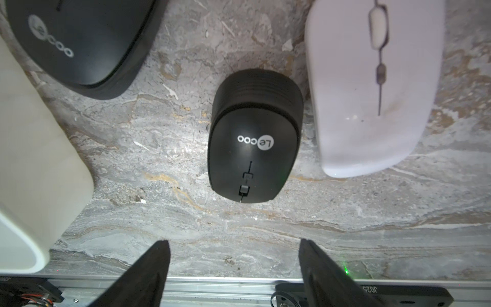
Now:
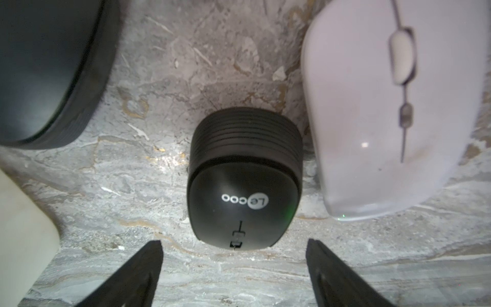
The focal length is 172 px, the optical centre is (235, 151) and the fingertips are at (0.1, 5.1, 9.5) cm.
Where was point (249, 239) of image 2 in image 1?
[255, 184]
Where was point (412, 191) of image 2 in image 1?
[391, 146]
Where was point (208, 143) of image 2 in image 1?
[228, 95]
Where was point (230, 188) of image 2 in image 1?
[244, 130]
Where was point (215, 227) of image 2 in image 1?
[228, 170]
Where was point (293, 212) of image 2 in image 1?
[293, 158]
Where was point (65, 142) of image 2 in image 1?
[113, 96]
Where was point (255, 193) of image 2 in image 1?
[264, 135]
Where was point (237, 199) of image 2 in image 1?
[249, 140]
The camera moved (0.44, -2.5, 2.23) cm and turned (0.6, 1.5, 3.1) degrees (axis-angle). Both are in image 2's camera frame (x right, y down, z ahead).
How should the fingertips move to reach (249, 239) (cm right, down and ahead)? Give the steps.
Same point in image 1: (255, 184)
Lens distortion: small
Corrected for the turn = (255, 184) rotated by (-0.6, -1.5, -3.1) degrees = (252, 185)
Disparity in y = 185 - 239 = -54 px
Pixels from centre = 185 - 151 = 34 px
Depth = (focal length * move down - pixels from centre * move ahead) / disparity = (172 * (-2.5) - 34 * 2.23) / (-54) = (-430 - 75.82) / (-54) = -505.82 / (-54) = 9.4 cm
Right of the camera ~ 0.7 cm
Down from the camera ~ 4.5 cm
From the fingertips = (right, down, depth) - fingertips = (0.7, 4.5, 9.4) - (0.1, 5.1, 9.5) = (0.6, -0.6, -0.1) cm
Between the fingers? yes
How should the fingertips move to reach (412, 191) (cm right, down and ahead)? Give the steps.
Same point in image 1: (391, 146)
Lens distortion: small
Corrected for the turn = (391, 146) rotated by (-0.6, -1.5, -3.1) degrees = (382, 140)
Disparity in y = 140 - 191 = -51 px
Pixels from centre = 140 - 151 = -11 px
Depth = (focal length * move down - pixels from centre * move ahead) / disparity = (172 * (-2.5) - (-11) * 2.23) / (-51) = (-430 - (-24.53)) / (-51) = -405.47 / (-51) = 8.0 cm
Right of the camera ~ 8.2 cm
Down from the camera ~ 1.7 cm
From the fingertips = (right, down, depth) - fingertips = (8.2, 1.7, 8.0) - (0.1, 5.1, 9.5) = (8.1, -3.4, -1.5) cm
Between the fingers? no
